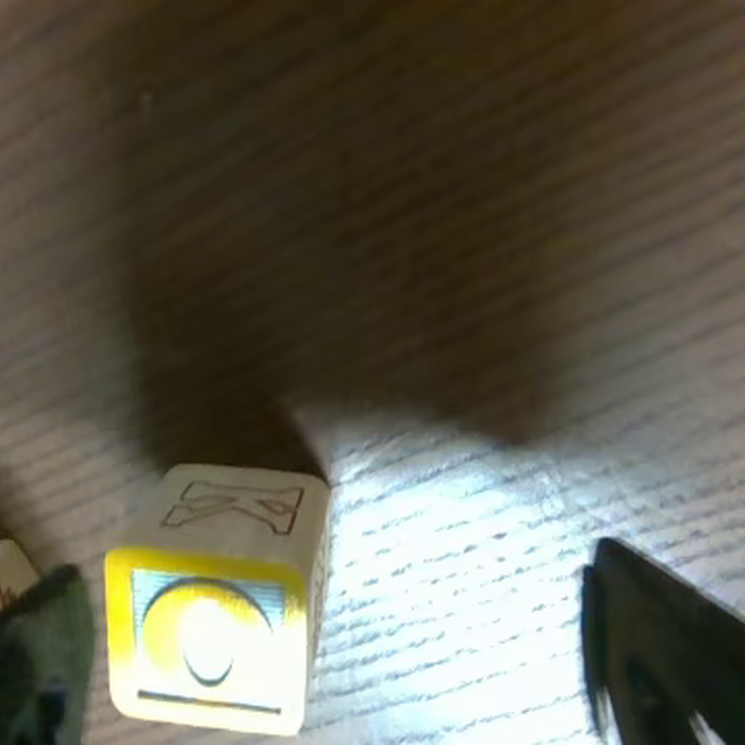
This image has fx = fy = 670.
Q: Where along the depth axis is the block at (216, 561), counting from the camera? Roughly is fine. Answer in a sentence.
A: From the viewpoint of this photo, the block at (216, 561) is 9 cm away.
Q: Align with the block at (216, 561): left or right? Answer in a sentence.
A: With respect to the fingers, the block at (216, 561) is located on the left.
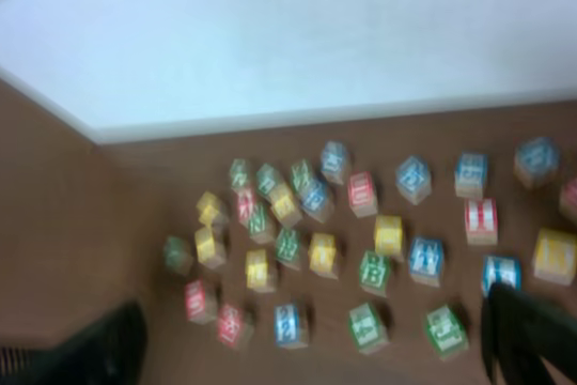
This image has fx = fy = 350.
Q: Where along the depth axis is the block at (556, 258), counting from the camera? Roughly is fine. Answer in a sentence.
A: From the viewpoint of this photo, the block at (556, 258) is 31 cm away.
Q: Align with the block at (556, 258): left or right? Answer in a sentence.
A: With respect to the fingers, the block at (556, 258) is located on the right.
